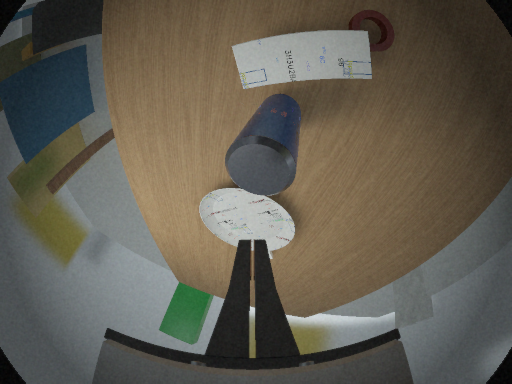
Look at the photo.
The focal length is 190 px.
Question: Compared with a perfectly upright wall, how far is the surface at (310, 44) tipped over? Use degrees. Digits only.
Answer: 90

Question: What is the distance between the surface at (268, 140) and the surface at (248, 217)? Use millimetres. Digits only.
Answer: 284

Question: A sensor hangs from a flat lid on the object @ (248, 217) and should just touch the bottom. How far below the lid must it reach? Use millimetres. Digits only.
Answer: 17

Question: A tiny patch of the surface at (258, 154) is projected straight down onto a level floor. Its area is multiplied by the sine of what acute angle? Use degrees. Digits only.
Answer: 90

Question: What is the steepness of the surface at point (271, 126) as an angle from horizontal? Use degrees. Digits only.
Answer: 90

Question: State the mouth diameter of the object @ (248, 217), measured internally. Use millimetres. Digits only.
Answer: 202

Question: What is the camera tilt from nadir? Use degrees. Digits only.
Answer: 45

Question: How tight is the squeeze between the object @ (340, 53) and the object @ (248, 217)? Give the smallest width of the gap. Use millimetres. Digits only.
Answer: 173

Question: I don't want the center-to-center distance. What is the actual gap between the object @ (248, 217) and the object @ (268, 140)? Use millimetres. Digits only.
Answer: 107

